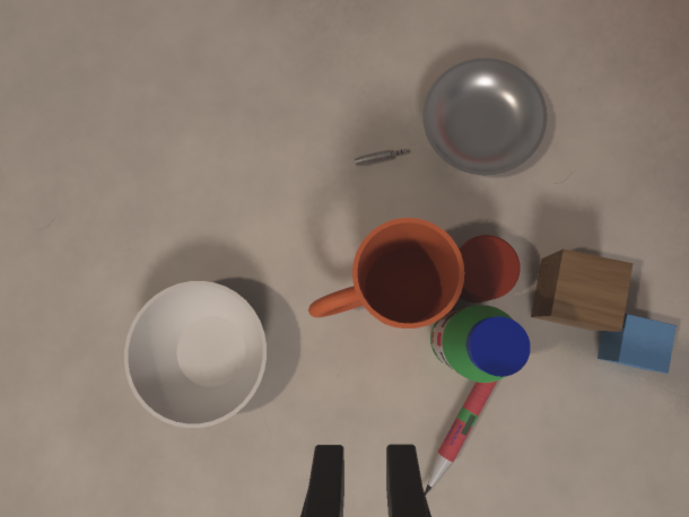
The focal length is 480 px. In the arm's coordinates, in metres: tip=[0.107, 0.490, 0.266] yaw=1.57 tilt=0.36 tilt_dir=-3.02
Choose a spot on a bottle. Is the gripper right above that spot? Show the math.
Bottle: pixel (482, 344)
Going straight down, the gripper lands at: (379, 378)
Gap right in the picture ≈ 0.055 m
Gap up in the picture ≈ 0.030 m
Picture right, in the arm's axes = (cos(yaw), sin(yaw)) = (cos(1.57), sin(1.57)) = (0.001, 1.000)
Picture up, in the arm's axes = (-sin(yaw), cos(yaw)) = (-1.000, 0.001)
Move = gap right × picture right + gap up × picture up = 0.055 × (0.001, 1.000) + 0.030 × (-1.000, 0.001) = (-0.030, 0.055) m
New position = tip + move = (0.107, 0.490) + (-0.030, 0.055) = (0.077, 0.545) m
Length of the move = √((-0.030)² + 0.055²) = 0.063 m
Lined up (within 0.02 m)? 0.063 ≥ 0.02, so no
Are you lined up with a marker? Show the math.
Marker: pixel (460, 429)
Going straight down, the gripper lands at: (379, 378)
Gap right in the picture ≈ 0.060 m
Gap up in the picture ≈ -0.037 m
Picture right, in the arm's axes = (cos(yaw), sin(yaw)) = (cos(1.57), sin(1.57)) = (0.001, 1.000)
Picture up, in the arm's axes = (-sin(yaw), cos(yaw)) = (-1.000, 0.001)
Move = gap right × picture right + gap up × picture up = 0.060 × (0.001, 1.000) + (-0.037) × (-1.000, 0.001) = (0.037, 0.060) m
New position = tip + move = (0.107, 0.490) + (0.037, 0.060) = (0.144, 0.550) m
Length of the move = √(0.037² + 0.060²) = 0.070 m
Lined up (within 0.02 m)? 0.070 ≥ 0.02, so no
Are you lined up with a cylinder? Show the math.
Cylinder: pixel (488, 269)
Going straight down, the gripper lands at: (379, 378)
Gap right in the picture ≈ 0.079 m
Gap up in the picture ≈ 0.079 m
Picture right, in the arm's axes = (cos(yaw), sin(yaw)) = (cos(1.57), sin(1.57)) = (0.001, 1.000)
Picture up, in the arm's axes = (-sin(yaw), cos(yaw)) = (-1.000, 0.001)
Move = gap right × picture right + gap up × picture up = 0.079 × (0.001, 1.000) + 0.079 × (-1.000, 0.001) = (-0.079, 0.079) m
New position = tip + move = (0.107, 0.490) + (-0.079, 0.079) = (0.028, 0.569) m
Length of the move = √((-0.079)² + 0.079²) = 0.112 m
Lined up (within 0.02 m)? 0.112 ≥ 0.02, so no
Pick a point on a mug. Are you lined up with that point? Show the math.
Mug: pixel (401, 275)
Going straight down, the gripper lands at: (379, 378)
Gap right in the picture ≈ 0.019 m
Gap up in the picture ≈ 0.081 m
Picture right, in the arm's axes = (cos(yaw), sin(yaw)) = (cos(1.57), sin(1.57)) = (0.001, 1.000)
Picture up, in the arm's axes = (-sin(yaw), cos(yaw)) = (-1.000, 0.001)
Move = gap right × picture right + gap up × picture up = 0.019 × (0.001, 1.000) + 0.081 × (-1.000, 0.001) = (-0.081, 0.019) m
New position = tip + move = (0.107, 0.490) + (-0.081, 0.019) = (0.026, 0.509) m
Length of the move = √((-0.081)² + 0.019²) = 0.083 m
Lined up (within 0.02 m)? 0.083 ≥ 0.02, so no
